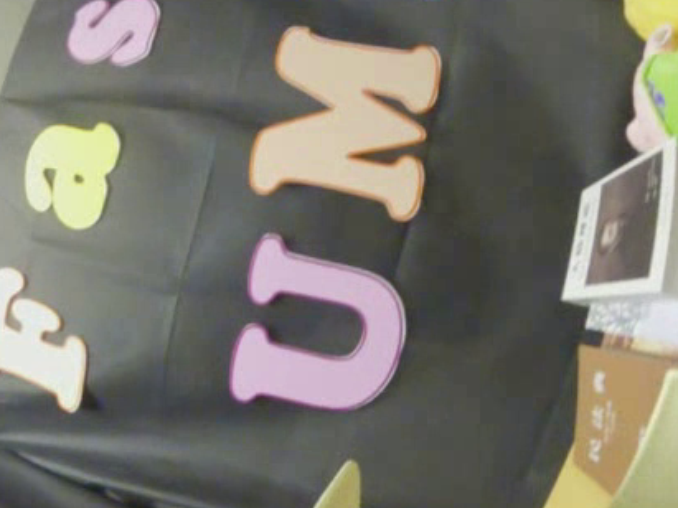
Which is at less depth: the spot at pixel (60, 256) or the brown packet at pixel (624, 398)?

The brown packet at pixel (624, 398) is nearer.

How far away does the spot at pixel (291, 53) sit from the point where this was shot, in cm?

Somewhere near 101.0 centimetres.

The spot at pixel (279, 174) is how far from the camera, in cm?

The camera is 101.3 centimetres from the spot at pixel (279, 174).

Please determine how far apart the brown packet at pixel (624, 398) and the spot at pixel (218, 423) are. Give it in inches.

approx 31.1 inches

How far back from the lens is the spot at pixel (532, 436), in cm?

It's 93.8 centimetres away.

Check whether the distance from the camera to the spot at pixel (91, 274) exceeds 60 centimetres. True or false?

True

